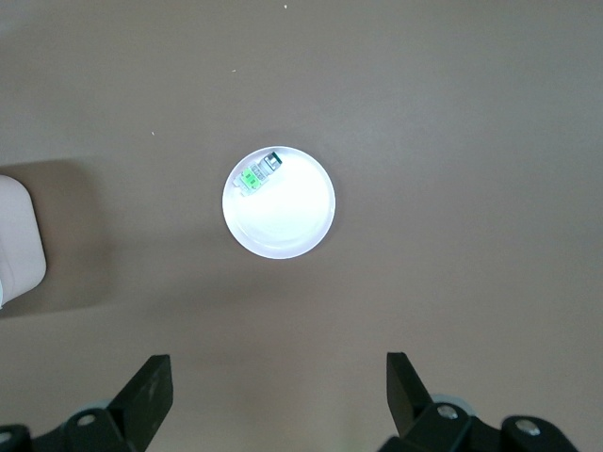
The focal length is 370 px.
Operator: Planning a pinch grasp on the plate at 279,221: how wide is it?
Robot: 18.3 cm
